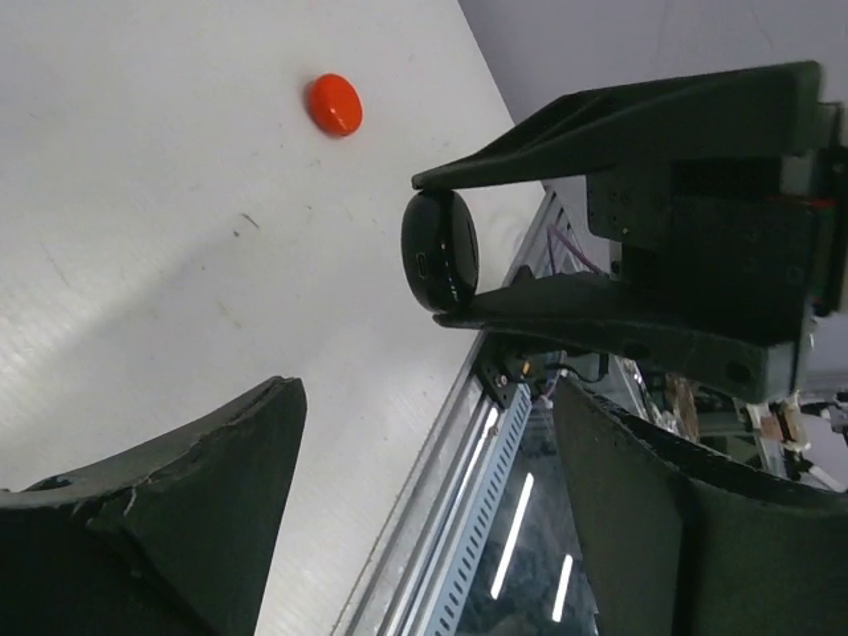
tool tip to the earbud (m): 0.059
